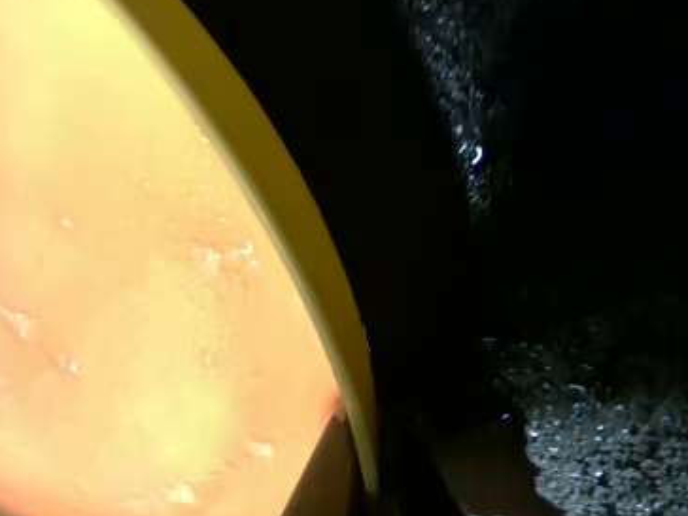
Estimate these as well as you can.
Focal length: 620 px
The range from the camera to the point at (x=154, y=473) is 12.7 cm.
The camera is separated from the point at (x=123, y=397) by 11.9 cm.
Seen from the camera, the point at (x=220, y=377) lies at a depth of 10.4 cm.
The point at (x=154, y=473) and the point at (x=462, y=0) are 10.8 cm apart.
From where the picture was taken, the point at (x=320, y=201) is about 8.3 cm away.
